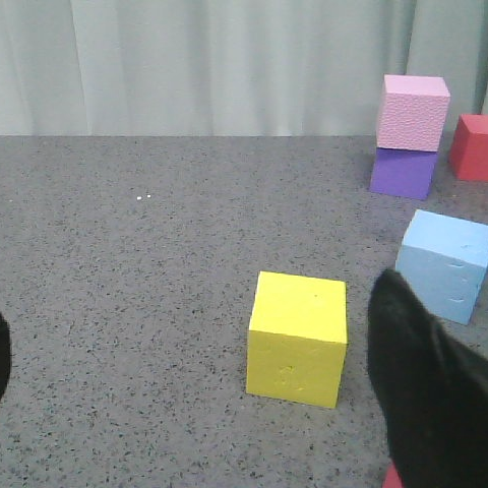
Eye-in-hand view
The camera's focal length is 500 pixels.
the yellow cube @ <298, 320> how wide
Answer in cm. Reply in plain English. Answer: The yellow cube @ <298, 320> has a width of 5.8 cm.
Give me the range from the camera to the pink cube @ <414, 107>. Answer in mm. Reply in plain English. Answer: The pink cube @ <414, 107> lies at roughly 503 mm from the camera.
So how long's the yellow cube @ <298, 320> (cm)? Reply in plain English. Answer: In the real world, the longest dimension of the yellow cube @ <298, 320> is about 8.3 cm.
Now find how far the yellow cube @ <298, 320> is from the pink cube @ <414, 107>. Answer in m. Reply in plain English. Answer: The straight-line distance between the pink cube @ <414, 107> and the yellow cube @ <298, 320> is 0.298 m.
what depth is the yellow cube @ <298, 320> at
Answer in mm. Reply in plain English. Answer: Looking through the camera, the yellow cube @ <298, 320> is about 318 mm away.
